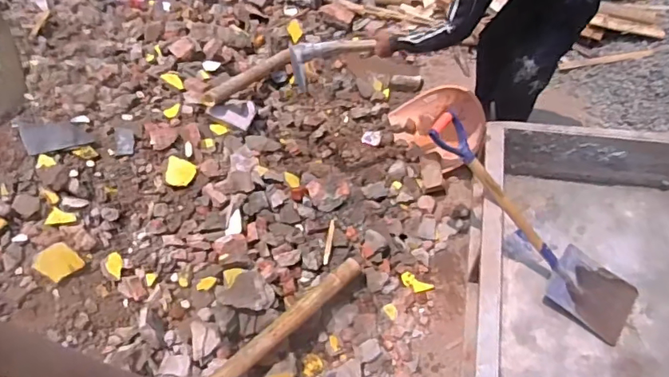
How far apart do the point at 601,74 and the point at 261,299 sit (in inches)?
68.96

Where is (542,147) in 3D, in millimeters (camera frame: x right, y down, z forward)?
(773, -153, 1859)

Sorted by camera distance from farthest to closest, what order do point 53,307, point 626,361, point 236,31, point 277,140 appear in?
point 236,31
point 277,140
point 626,361
point 53,307

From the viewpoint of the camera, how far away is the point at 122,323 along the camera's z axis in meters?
1.502

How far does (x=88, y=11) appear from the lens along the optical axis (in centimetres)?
220.4

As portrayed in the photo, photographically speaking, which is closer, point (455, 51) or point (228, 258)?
point (228, 258)

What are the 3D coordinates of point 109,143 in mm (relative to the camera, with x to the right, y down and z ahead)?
(-753, -151, 1677)

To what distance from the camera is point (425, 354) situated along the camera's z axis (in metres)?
1.737

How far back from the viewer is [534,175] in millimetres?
1980

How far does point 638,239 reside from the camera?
183.0cm

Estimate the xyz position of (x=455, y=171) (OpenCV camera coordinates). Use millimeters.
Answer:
(494, -70, 2042)

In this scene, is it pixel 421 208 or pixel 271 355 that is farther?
pixel 421 208

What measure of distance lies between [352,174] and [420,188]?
0.934ft

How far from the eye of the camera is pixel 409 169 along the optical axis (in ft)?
6.834

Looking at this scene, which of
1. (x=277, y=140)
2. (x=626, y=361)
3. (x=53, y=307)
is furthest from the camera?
(x=277, y=140)

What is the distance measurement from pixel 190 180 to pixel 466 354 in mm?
1103

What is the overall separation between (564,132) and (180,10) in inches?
69.40

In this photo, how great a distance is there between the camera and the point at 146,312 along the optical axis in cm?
150.6

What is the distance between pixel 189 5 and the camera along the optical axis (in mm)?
2381

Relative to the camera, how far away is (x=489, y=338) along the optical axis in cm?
143.6

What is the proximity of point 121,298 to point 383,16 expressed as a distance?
5.878 feet

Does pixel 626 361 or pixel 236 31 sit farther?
pixel 236 31

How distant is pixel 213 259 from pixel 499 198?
962 millimetres
